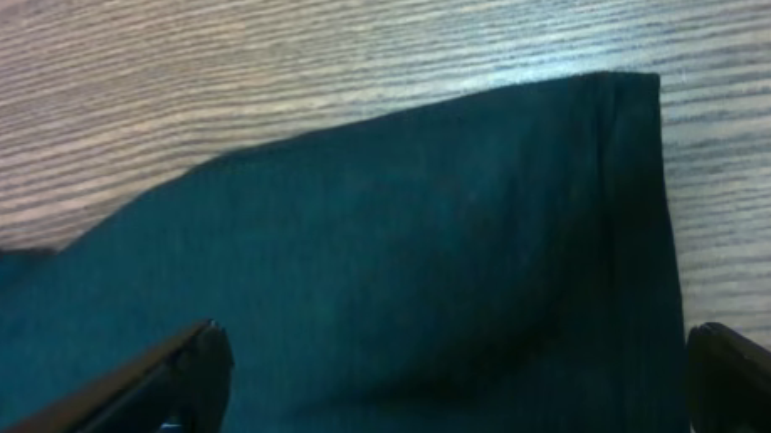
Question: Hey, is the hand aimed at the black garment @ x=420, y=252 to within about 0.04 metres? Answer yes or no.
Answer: yes

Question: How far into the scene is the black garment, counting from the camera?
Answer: 0.164 metres

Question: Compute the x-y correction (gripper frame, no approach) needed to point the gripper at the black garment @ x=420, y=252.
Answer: 0.011 metres to the left; 0.025 metres down

